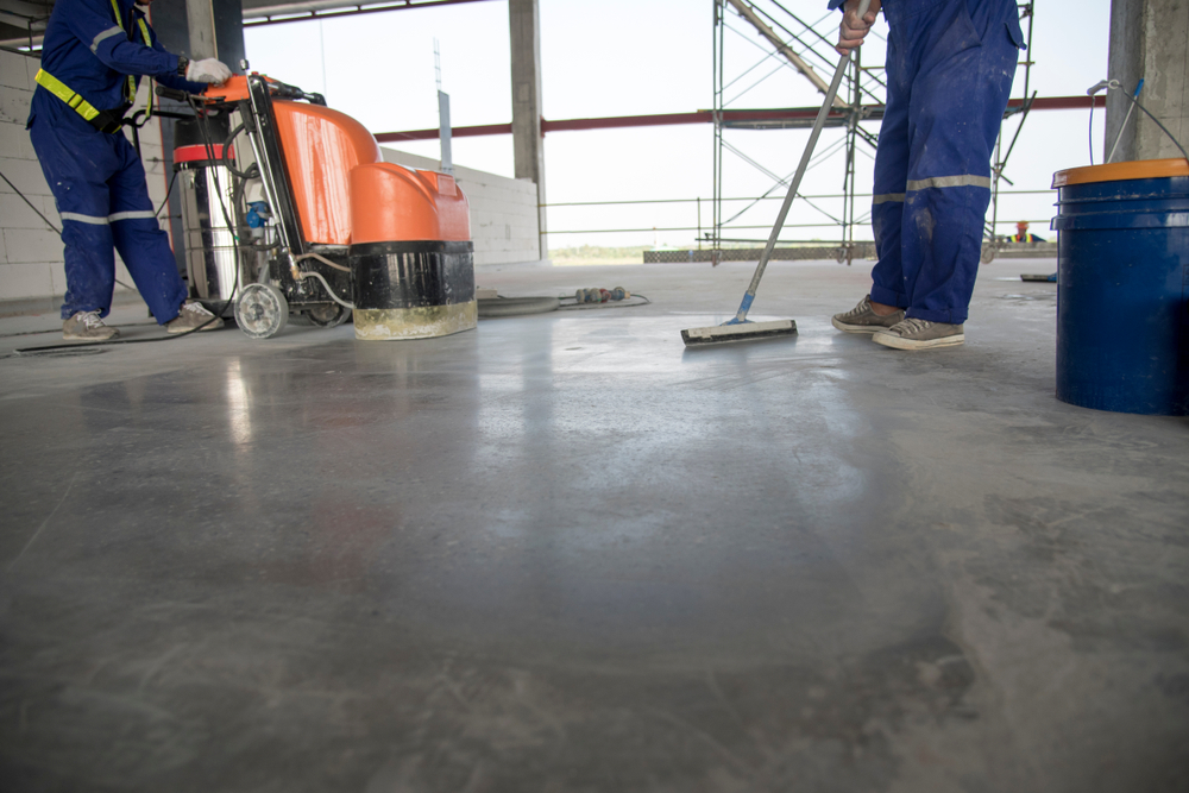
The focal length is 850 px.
Is it the gray sneaker near (920,334) or the orange machine housing near (360,183) that's closer to the camera? Answer: the gray sneaker
Which is greater in size, the orange machine housing near (360,183) or the orange floor grinder? Answer: the orange floor grinder
For this image, determine the depth of the orange floor grinder. Roughly is fine. Answer: 3.0 meters
